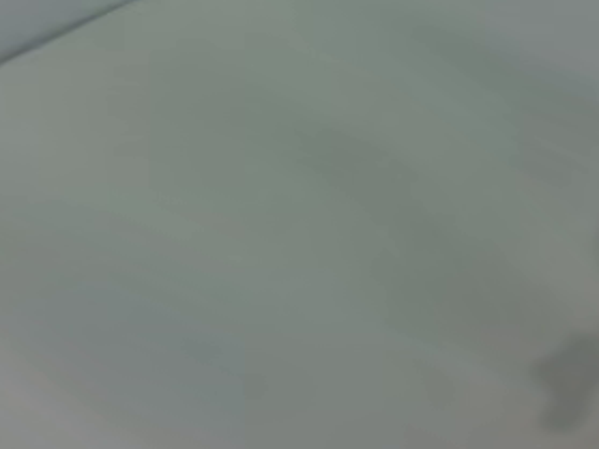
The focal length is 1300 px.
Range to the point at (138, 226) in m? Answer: 0.526 m
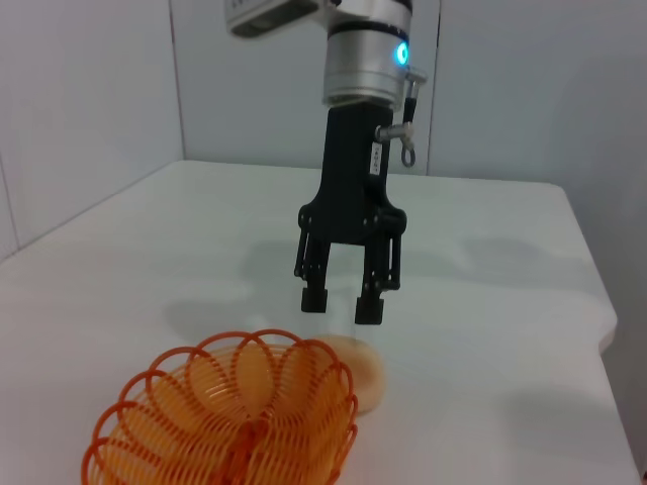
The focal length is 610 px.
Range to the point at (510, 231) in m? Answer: 0.710 m
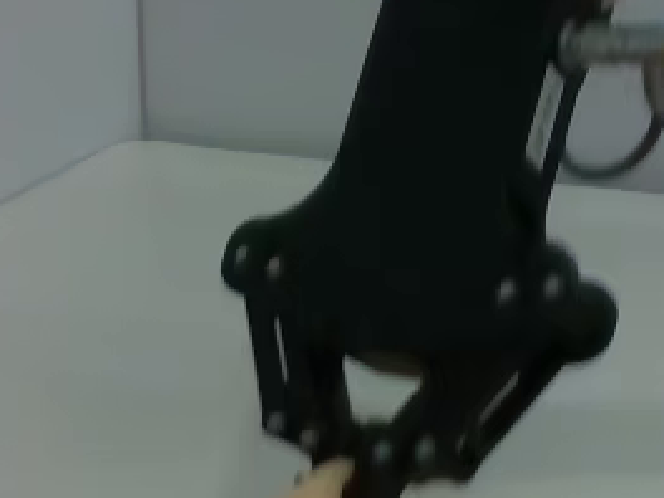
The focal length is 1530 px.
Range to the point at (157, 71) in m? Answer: 0.986 m
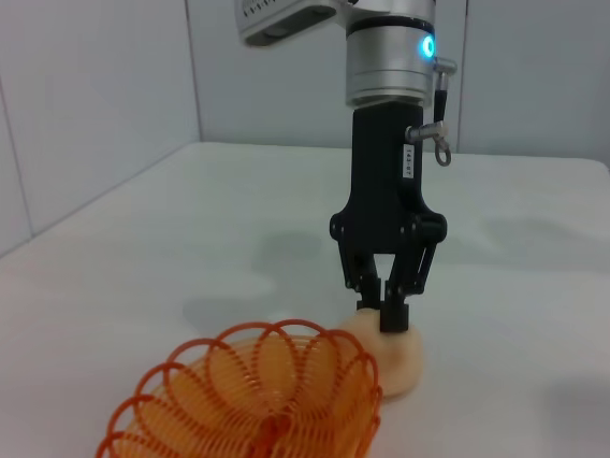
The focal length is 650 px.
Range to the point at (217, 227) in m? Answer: 0.685 m
